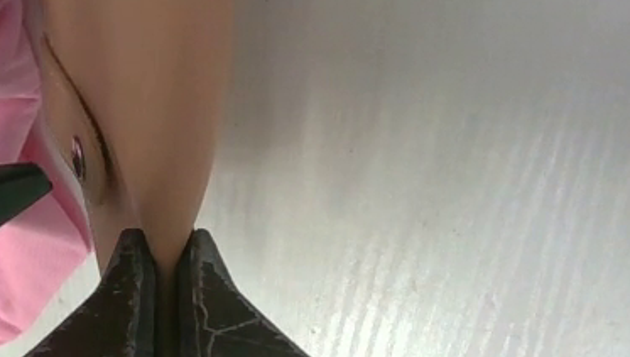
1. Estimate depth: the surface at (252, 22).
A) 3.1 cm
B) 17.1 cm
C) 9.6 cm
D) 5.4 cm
B) 17.1 cm
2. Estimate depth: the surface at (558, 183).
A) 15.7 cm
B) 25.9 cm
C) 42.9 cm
A) 15.7 cm
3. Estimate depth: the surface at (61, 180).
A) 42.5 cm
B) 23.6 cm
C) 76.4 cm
B) 23.6 cm
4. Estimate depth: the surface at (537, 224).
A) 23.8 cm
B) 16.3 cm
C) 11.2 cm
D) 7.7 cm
B) 16.3 cm
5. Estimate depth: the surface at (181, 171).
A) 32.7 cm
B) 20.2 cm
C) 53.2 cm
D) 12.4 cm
D) 12.4 cm
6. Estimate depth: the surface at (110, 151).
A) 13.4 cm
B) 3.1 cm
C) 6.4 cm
A) 13.4 cm
